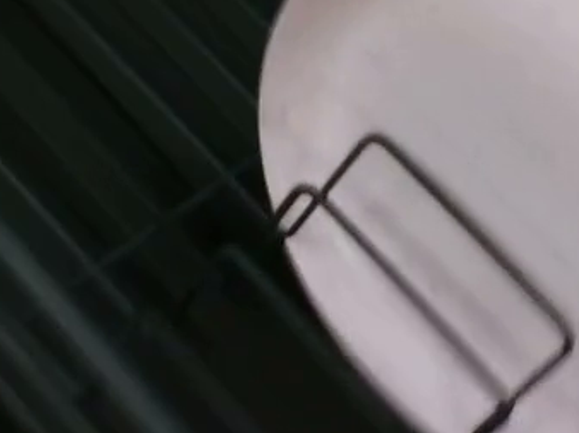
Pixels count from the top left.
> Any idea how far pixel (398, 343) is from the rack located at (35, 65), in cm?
Around 18.7 cm.
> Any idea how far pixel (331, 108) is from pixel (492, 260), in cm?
Around 6.7 cm.
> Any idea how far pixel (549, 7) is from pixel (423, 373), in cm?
Around 13.5 cm.
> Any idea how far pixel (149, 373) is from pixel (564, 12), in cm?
Around 19.9 cm.
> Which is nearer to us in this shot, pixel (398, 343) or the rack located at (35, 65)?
Pixel (398, 343) is closer.
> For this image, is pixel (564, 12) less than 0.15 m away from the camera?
Nope
